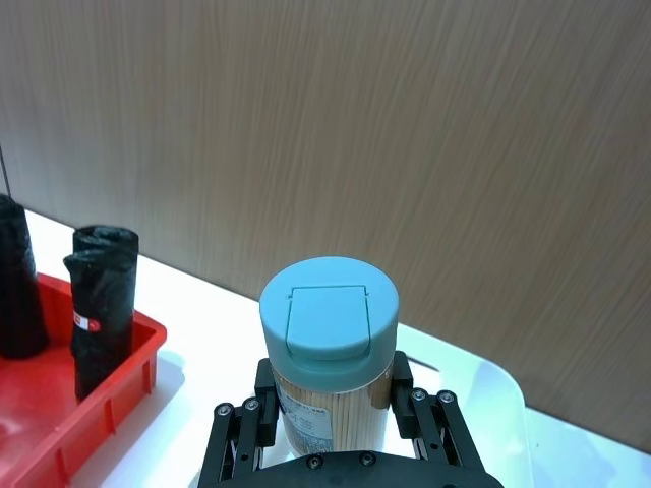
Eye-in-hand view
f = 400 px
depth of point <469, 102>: 35.7 centimeters
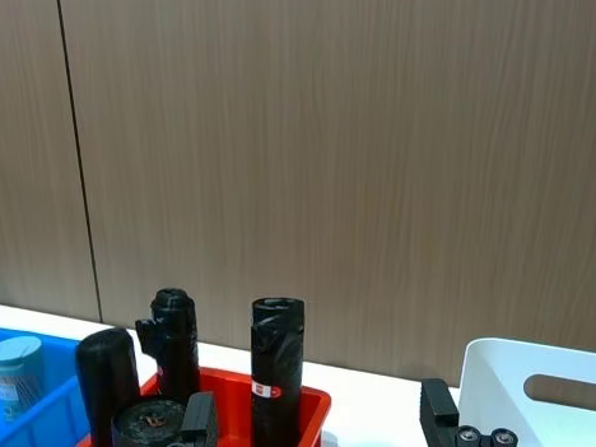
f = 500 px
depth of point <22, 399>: 50.6 centimeters
